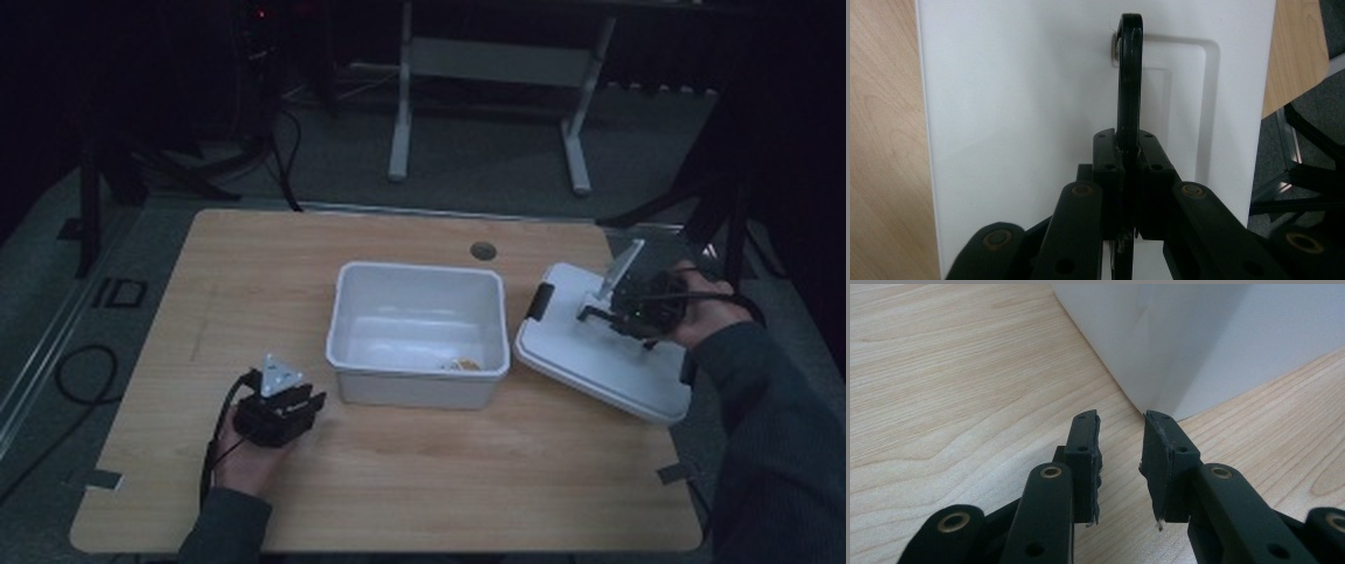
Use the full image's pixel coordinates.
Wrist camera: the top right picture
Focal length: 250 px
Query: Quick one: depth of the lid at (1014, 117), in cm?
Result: 18.0
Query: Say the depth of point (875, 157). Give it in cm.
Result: 20.0
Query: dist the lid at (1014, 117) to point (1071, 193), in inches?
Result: 4.8
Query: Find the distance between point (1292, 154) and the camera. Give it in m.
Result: 1.190
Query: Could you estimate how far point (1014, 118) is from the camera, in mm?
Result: 180
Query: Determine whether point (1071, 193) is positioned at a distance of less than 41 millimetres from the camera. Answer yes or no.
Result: No.
